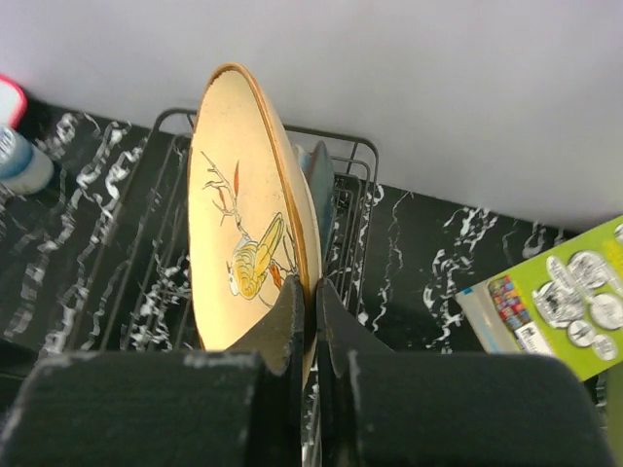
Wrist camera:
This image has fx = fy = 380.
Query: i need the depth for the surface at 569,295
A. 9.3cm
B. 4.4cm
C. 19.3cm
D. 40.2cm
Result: D.
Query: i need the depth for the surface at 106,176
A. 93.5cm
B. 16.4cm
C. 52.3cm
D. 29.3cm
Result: C.
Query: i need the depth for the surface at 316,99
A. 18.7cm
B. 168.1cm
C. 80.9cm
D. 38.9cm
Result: D.
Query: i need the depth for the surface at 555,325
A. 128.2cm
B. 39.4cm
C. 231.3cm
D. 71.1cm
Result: B.
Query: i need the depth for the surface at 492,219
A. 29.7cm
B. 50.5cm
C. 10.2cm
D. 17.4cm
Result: B.
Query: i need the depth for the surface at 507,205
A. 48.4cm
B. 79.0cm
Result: A.
